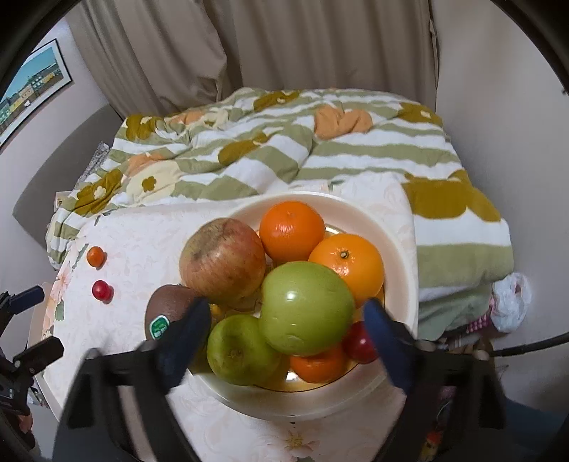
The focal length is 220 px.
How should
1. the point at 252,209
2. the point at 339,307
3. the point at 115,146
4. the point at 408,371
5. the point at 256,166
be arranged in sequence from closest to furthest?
the point at 408,371, the point at 339,307, the point at 252,209, the point at 256,166, the point at 115,146

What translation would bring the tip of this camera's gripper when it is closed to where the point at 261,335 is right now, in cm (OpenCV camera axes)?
(-1.6, 2.2, 0.0)

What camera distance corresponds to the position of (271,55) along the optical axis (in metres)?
0.89

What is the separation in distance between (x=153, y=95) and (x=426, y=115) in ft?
5.26

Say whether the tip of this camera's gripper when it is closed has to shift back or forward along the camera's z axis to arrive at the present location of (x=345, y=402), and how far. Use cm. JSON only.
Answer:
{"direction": "back", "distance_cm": 2.3}

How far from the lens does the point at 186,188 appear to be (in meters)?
0.63

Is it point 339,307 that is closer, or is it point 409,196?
point 339,307

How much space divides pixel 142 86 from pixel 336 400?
1760 millimetres

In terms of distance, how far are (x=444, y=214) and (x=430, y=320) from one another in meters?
0.25

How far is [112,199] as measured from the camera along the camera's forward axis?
0.75 metres

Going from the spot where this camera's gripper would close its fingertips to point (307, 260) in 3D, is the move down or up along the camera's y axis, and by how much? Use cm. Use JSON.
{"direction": "up", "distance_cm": 2.2}

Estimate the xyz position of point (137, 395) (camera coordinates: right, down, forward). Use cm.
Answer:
(-4.6, 4.8, 4.4)

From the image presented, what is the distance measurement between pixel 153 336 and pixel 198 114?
1116 mm

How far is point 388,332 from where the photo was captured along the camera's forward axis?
0.08 metres

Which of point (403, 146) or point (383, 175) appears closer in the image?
point (383, 175)

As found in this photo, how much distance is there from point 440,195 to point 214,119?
38.17 inches

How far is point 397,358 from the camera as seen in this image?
0.07 m

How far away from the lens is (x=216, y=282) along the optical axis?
0.466ft

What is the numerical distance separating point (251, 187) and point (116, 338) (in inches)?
16.60

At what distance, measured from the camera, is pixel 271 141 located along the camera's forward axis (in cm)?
57.5

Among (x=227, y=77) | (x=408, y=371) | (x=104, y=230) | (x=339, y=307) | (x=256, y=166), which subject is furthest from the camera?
(x=227, y=77)

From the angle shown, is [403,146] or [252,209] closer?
[252,209]

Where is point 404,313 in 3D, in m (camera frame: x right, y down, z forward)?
(0.085, 0.050, 0.133)

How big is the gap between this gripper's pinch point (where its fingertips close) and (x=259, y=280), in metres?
0.04

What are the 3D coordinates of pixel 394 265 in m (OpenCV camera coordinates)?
(0.087, 0.018, 0.158)

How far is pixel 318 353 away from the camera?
11.4 centimetres

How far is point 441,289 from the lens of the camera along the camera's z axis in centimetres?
30.4
